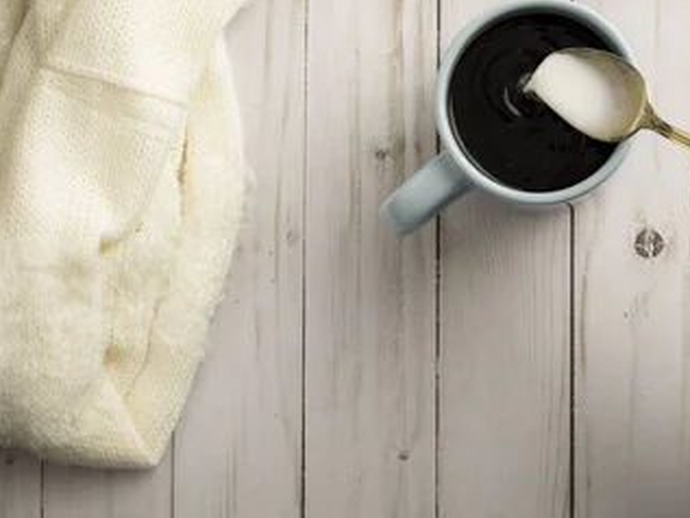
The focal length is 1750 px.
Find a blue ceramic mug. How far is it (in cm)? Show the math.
Pixel: (453, 155)
Opposite edges: (405, 233), (588, 7)
Size in pixels = sqrt((588 - 405)**2 + (233 - 7)**2) = 291 px
Real size ~ 12.6 cm
Distance from the camera = focal length * real size / size in pixels = 1750 * 12.6 / 291 = 75.8 cm
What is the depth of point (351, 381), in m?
0.85
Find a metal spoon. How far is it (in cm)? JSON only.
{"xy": [645, 118], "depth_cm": 75.0}
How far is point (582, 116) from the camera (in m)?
0.76
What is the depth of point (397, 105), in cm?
85.0
